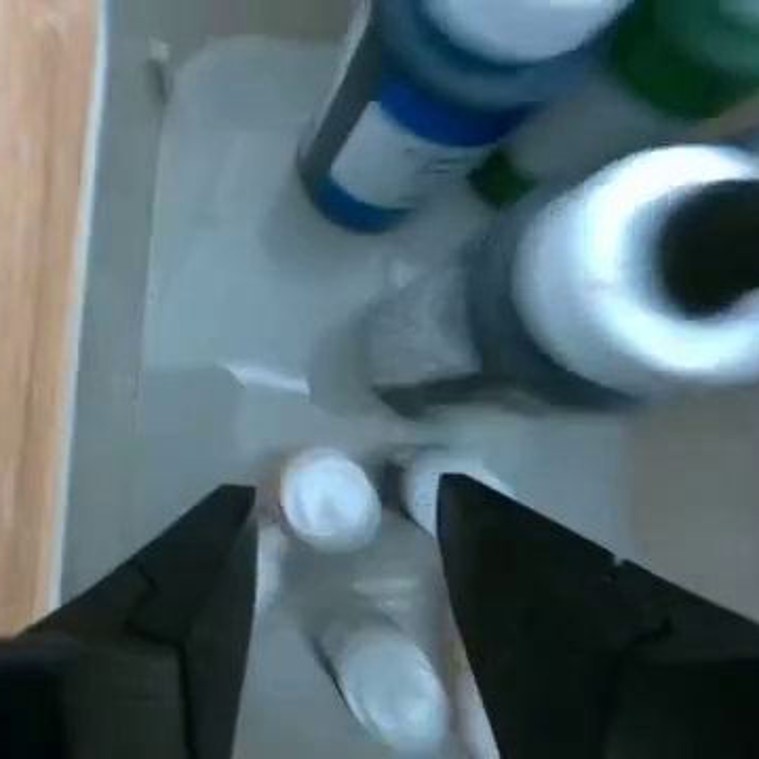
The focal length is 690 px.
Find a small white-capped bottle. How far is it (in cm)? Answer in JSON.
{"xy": [329, 502], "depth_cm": 12.9}
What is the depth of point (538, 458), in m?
0.174
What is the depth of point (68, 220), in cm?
16.6
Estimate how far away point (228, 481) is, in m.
0.164
